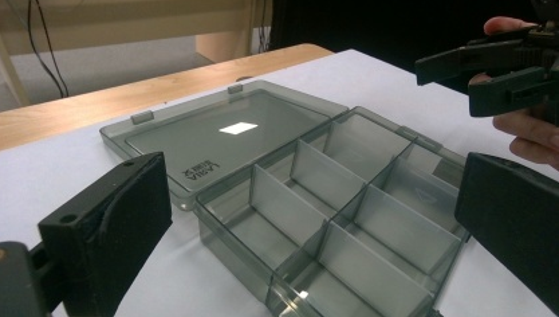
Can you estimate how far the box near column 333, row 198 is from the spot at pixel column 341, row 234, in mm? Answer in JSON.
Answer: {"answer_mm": 62}
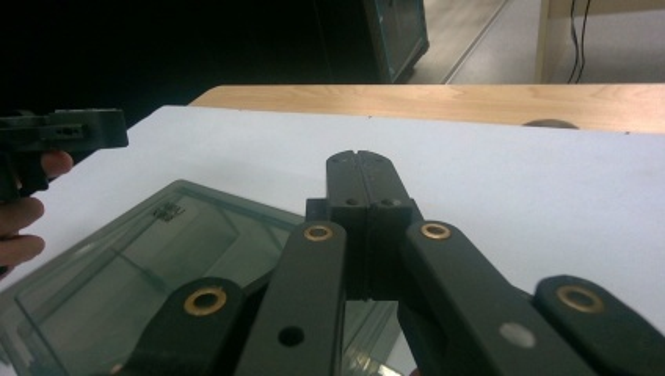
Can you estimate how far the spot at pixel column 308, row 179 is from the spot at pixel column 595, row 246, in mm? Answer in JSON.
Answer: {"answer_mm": 203}
